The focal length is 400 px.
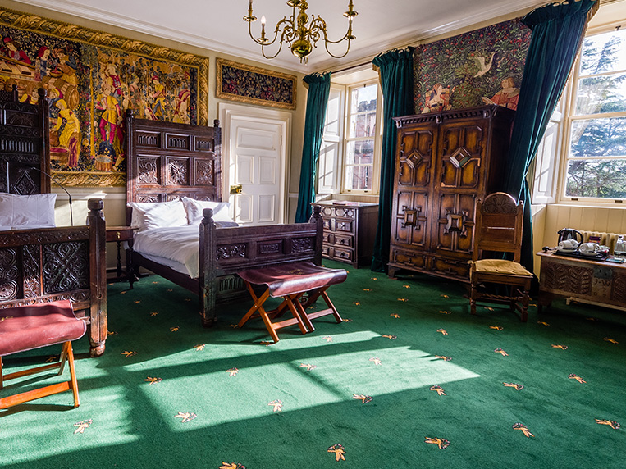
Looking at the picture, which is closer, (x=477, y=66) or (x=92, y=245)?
(x=92, y=245)

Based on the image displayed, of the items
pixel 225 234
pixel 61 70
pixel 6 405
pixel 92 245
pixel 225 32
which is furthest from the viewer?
pixel 225 32

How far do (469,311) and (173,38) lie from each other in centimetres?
530

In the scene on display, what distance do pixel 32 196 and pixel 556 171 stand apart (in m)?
6.14

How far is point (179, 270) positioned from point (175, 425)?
197cm

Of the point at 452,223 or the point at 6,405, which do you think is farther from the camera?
the point at 452,223

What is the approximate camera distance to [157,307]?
405 cm

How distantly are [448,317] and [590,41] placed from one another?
3.65 metres

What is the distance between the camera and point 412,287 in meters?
5.31

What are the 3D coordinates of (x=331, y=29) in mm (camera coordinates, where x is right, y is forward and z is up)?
(235, 5521, 2914)

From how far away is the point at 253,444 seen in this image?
2063mm

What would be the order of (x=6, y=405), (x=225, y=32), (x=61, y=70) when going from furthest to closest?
(x=225, y=32), (x=61, y=70), (x=6, y=405)

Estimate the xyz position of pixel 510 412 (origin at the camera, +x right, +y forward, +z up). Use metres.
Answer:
(1.16, 2.57, -1.06)

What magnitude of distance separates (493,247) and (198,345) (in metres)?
3.30

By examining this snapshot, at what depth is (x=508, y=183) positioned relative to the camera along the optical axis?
486cm

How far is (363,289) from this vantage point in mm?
5092

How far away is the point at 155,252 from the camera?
429 centimetres

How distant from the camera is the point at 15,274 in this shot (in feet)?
8.14

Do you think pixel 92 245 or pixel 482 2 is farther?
pixel 482 2

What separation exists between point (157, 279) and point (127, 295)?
84cm

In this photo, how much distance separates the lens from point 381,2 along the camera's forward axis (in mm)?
4753

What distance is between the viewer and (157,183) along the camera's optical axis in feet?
17.9

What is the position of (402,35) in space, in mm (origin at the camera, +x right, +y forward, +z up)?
(1255, 5772, 2891)
